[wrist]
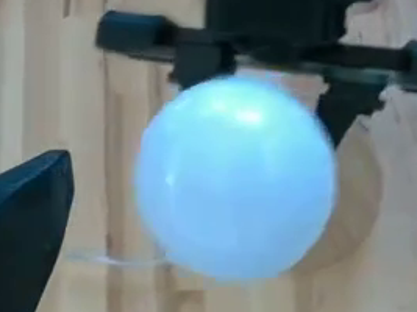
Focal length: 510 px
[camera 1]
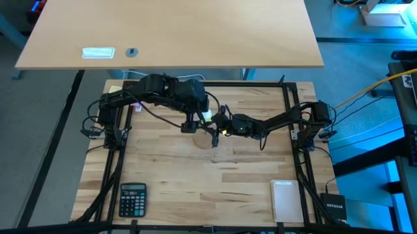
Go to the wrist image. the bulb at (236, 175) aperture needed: 6 cm.
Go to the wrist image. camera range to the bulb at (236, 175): 14 cm.
